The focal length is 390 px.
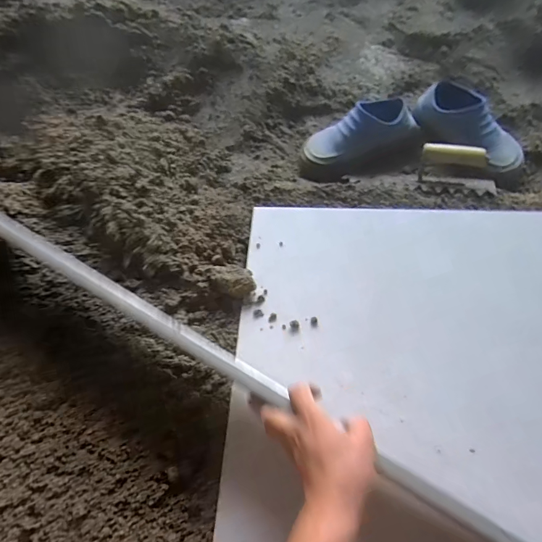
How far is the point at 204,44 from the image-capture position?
37.31 inches

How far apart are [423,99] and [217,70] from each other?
478mm

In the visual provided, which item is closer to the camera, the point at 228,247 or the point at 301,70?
the point at 228,247

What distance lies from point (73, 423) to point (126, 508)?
5.48 inches

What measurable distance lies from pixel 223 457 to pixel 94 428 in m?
0.187

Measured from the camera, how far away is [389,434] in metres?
0.527

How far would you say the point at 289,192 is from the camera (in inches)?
28.76

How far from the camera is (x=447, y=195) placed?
2.287ft

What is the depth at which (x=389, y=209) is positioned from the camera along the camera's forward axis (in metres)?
0.706

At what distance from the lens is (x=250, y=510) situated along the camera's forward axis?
503 mm

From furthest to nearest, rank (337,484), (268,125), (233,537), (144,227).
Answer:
1. (268,125)
2. (144,227)
3. (233,537)
4. (337,484)

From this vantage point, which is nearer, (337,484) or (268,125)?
(337,484)

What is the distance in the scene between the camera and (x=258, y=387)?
1.495 ft

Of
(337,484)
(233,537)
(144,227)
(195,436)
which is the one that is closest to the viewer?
(337,484)

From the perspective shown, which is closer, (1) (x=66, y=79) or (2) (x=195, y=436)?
(2) (x=195, y=436)

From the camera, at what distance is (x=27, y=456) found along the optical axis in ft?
1.743

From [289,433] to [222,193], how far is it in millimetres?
493

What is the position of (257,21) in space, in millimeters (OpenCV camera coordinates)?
(-41, -737, 1166)

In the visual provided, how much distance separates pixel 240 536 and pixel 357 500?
214 mm

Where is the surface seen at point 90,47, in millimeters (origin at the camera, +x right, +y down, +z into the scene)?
(-430, -531, 940)

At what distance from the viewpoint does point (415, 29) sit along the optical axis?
3.375 feet

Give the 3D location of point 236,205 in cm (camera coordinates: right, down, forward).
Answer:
(-6.4, -12.2, 73.5)

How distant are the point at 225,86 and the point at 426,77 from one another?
1.582ft
